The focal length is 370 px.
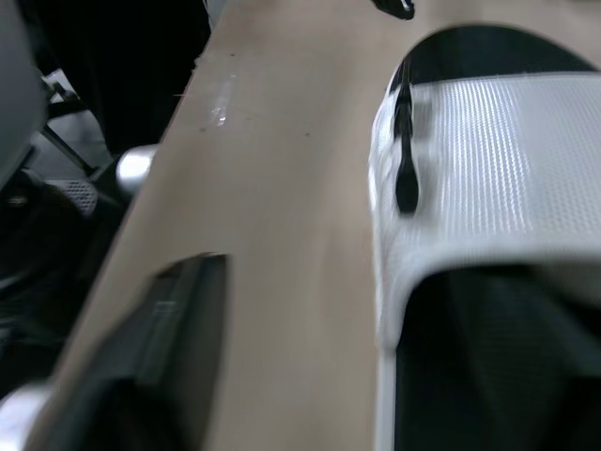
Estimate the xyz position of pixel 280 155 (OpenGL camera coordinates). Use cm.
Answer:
(-1.0, 3.3, -16.7)

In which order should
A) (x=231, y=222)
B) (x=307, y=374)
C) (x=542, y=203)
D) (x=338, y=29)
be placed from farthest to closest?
(x=338, y=29)
(x=231, y=222)
(x=307, y=374)
(x=542, y=203)

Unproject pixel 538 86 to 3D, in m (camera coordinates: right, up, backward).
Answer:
(0.076, 0.045, -0.117)

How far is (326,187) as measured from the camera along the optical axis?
154 mm

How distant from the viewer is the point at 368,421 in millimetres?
103

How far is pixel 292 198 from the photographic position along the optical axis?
15.2cm

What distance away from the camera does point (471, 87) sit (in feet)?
0.398

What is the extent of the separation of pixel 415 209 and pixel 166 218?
4.04 inches

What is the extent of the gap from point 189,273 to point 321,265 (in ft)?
0.210

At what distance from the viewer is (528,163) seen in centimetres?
9.2

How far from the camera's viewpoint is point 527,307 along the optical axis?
63mm

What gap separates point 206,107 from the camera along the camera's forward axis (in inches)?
7.62

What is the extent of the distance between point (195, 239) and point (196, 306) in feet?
0.254

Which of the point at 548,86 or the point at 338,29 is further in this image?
the point at 338,29

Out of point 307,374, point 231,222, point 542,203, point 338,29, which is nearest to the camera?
point 542,203

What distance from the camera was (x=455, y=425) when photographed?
0.268 feet

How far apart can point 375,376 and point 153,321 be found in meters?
0.073

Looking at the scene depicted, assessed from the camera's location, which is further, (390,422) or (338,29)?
(338,29)

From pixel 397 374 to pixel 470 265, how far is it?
0.040 meters

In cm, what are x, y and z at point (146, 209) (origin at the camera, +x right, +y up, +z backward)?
(-6.6, 0.8, -15.6)

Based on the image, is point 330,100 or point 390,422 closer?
point 390,422

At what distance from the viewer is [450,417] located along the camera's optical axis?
3.24 inches
